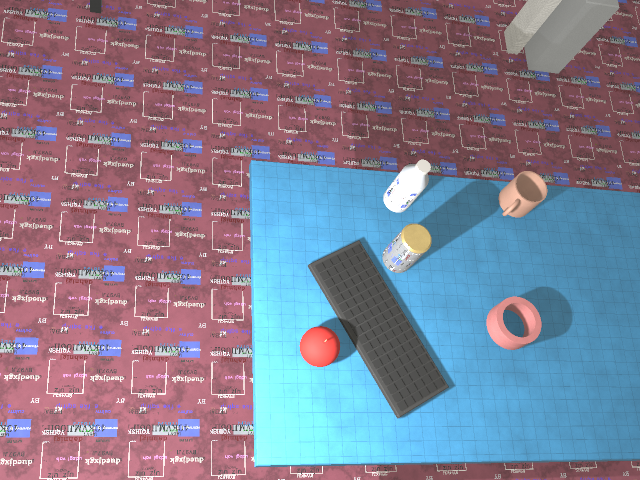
* **the can at (x=407, y=248) z distance from camera:** 1.61 meters.
* **lens-to-keyboard at (x=378, y=328) distance:** 1.64 meters.
* **range to pixel (x=626, y=87):** 3.26 meters.
